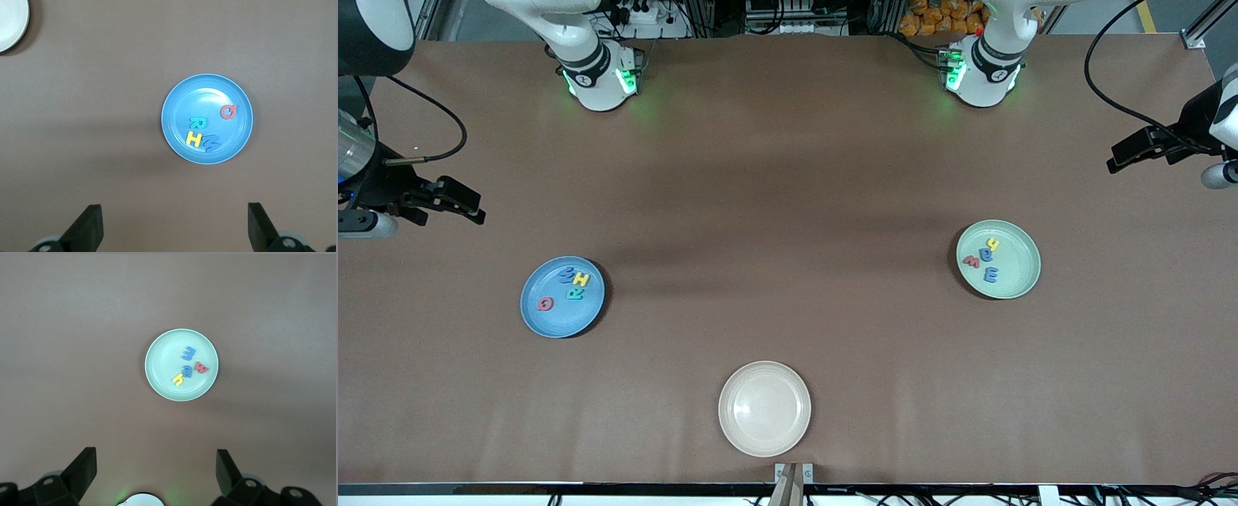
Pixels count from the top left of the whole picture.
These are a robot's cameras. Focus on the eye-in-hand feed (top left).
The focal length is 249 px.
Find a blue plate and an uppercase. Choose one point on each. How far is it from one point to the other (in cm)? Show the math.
Blue plate: at (178, 100), depth ≈ 54.6 cm
Uppercase: at (194, 139), depth ≈ 55.4 cm
Offset in the image plane ≈ 9.4 cm
Depth offset = 55.4 - 54.6 = 0.8 cm
Distance = √(offset in the image plane² + depth offset²) = √(9.4² + 0.8²) = 9.4 cm
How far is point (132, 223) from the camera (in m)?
0.587
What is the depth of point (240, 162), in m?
0.563
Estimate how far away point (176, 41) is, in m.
0.546
